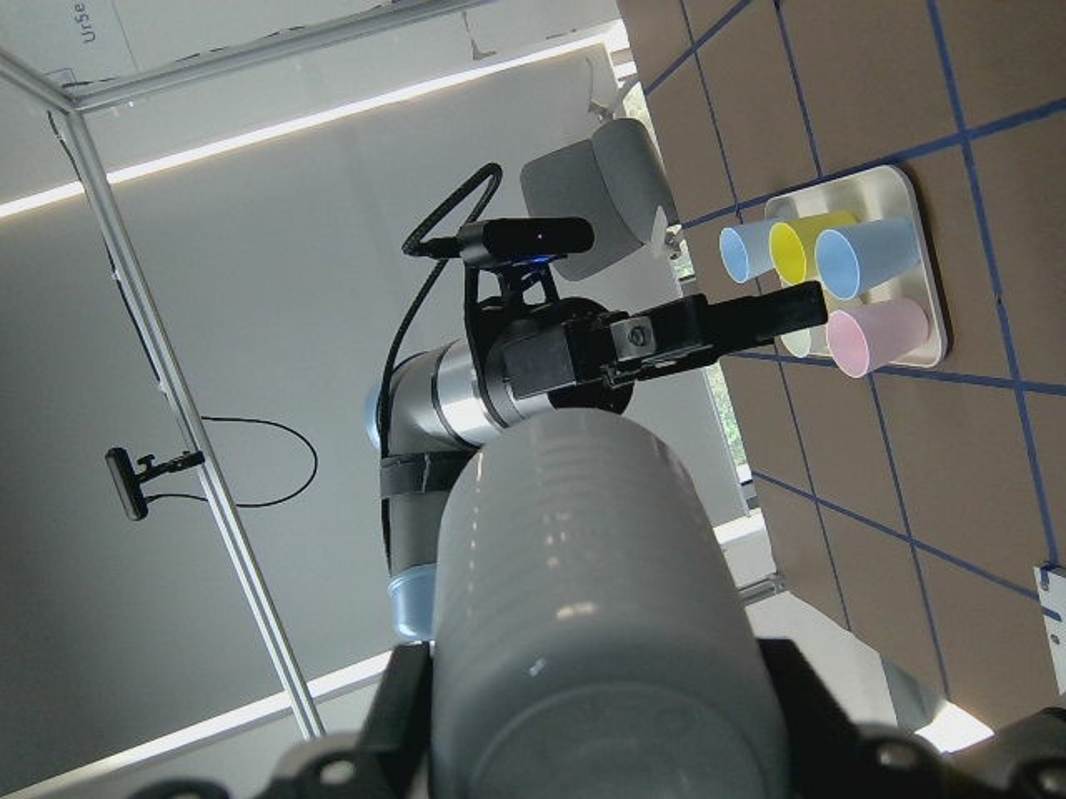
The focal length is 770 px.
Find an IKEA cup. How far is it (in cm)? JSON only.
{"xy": [860, 257], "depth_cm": 77.3}
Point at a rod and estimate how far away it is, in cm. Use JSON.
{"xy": [79, 140], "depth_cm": 121.4}
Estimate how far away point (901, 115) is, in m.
0.761
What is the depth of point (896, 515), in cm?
102.2
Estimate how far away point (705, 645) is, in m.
0.121
